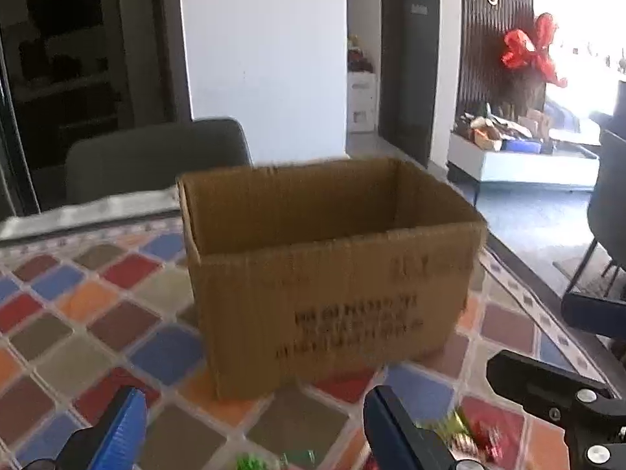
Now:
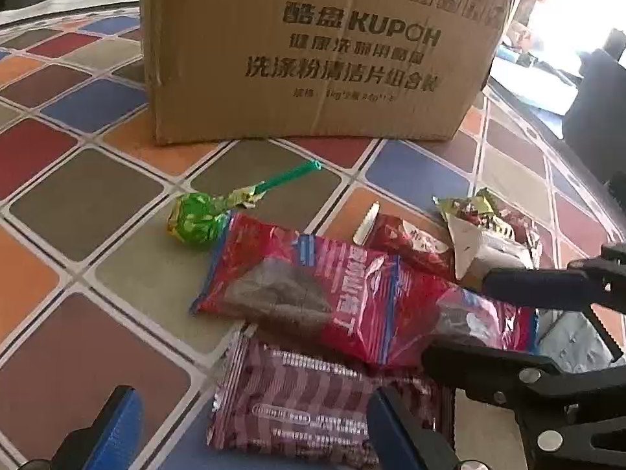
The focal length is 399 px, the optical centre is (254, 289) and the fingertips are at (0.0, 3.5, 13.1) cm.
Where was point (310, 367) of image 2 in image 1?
out of view
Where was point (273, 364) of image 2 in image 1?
out of view
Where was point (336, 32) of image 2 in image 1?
[335, 320]
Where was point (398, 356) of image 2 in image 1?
out of view
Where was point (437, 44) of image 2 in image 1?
[416, 302]
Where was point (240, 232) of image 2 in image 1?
out of view
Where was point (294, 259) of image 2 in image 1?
out of view
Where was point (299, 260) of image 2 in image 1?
out of view
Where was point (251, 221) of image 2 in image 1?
out of view
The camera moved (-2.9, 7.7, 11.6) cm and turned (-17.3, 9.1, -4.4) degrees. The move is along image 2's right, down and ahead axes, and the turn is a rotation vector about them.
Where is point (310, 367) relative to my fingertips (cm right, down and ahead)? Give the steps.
Same point in image 1: out of view, so can't triangulate
Estimated depth ≈ 14.7 cm
Right of the camera = (x - centre x) × depth / focal length = (310 - 254) × 14.7 / 399 = 2.1 cm
Down from the camera = (y - centre y) × depth / focal length = (367 - 289) × 14.7 / 399 = 2.9 cm
Offset = (right, down, depth) - fingertips = (2.1, 2.9, 14.7) - (0.0, 3.5, 13.1) = (2.1, -0.6, 1.6) cm
Between the fingers? no
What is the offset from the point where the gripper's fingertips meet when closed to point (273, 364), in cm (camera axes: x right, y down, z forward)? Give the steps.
Same point in image 1: out of view, so can't triangulate
Estimated depth ≈ 14.7 cm
Right of the camera = (x - centre x) × depth / focal length = (273 - 254) × 14.7 / 399 = 0.7 cm
Down from the camera = (y - centre y) × depth / focal length = (364 - 289) × 14.7 / 399 = 2.8 cm
Offset = (right, down, depth) - fingertips = (0.7, 2.8, 14.7) - (0.0, 3.5, 13.1) = (0.7, -0.7, 1.6) cm
Between the fingers? no
